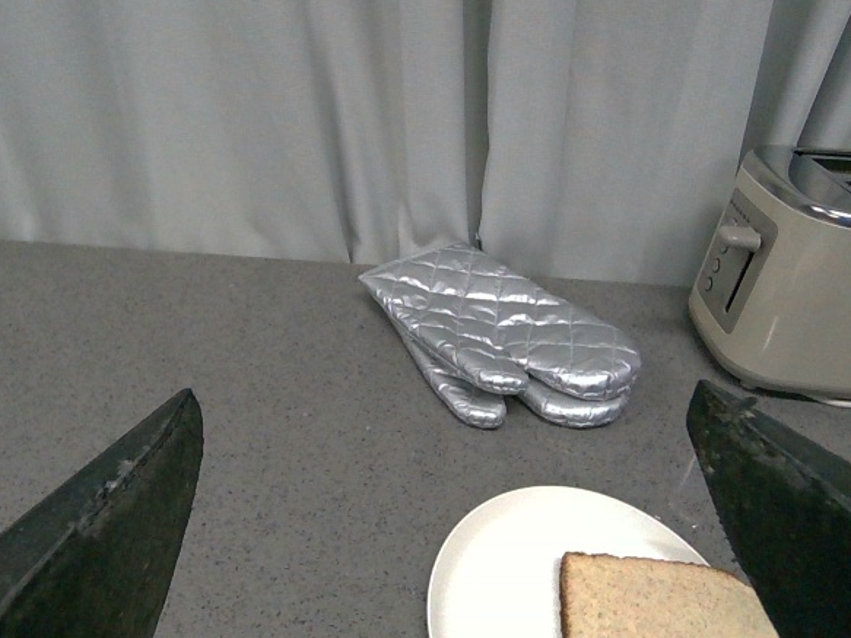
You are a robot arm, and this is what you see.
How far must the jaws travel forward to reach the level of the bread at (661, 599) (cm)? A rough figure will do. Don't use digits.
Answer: thirteen centimetres
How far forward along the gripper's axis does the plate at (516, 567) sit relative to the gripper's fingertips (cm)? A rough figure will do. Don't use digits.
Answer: sixteen centimetres
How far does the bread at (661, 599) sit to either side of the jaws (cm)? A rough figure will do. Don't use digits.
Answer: right by sixteen centimetres
